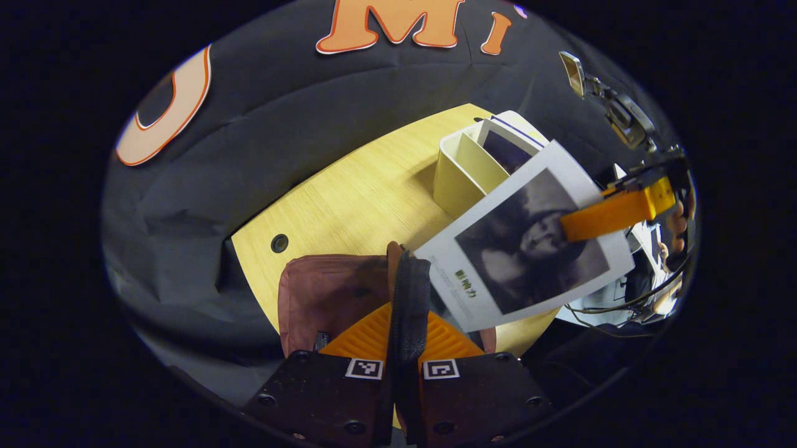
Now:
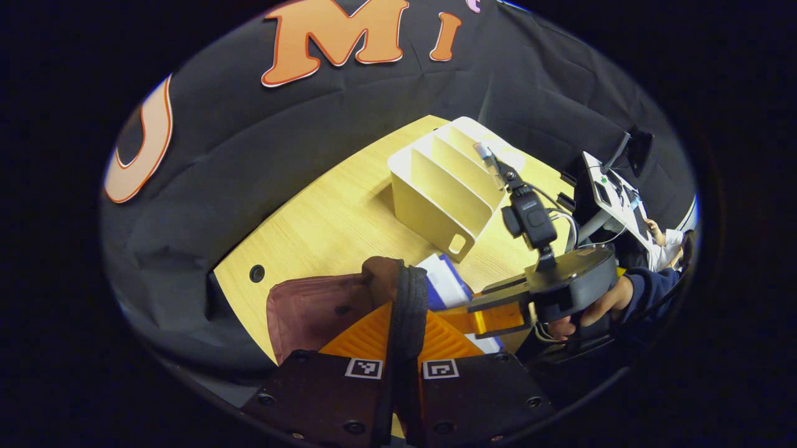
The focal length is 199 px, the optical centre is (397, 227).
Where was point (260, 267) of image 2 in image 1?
[283, 237]
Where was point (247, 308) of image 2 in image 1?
[263, 280]
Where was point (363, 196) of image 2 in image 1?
[400, 174]
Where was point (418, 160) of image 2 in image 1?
[467, 145]
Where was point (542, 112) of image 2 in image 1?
[579, 117]
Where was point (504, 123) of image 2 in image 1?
[541, 122]
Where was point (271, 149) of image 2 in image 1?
[314, 115]
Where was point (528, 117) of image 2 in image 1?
[565, 120]
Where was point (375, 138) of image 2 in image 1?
[415, 118]
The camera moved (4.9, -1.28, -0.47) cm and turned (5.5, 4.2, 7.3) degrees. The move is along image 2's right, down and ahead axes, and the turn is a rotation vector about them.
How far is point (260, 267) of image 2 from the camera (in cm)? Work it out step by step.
Same point in image 1: (283, 237)
Lens distortion: too large to triangulate
Depth by eye: about 44.1 cm
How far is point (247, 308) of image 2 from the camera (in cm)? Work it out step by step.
Same point in image 1: (263, 280)
Lens distortion: too large to triangulate
Depth by eye: about 37.3 cm
